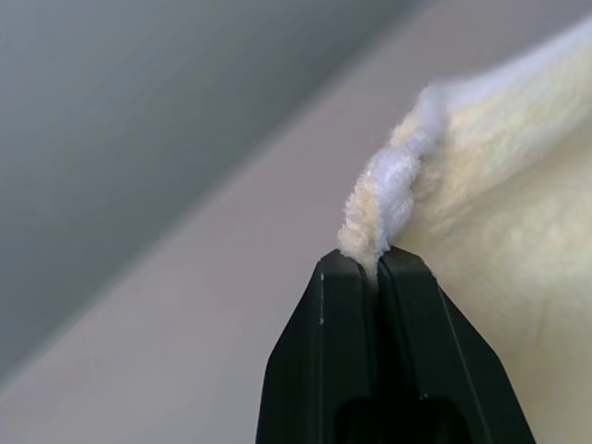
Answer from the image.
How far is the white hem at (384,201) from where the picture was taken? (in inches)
3.6 inches
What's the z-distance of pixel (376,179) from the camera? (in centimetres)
9.3 centimetres
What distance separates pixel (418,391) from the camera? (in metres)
0.060 metres
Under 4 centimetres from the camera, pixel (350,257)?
no
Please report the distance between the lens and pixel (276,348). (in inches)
2.8 inches
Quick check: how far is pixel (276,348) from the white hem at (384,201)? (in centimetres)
3.6 centimetres
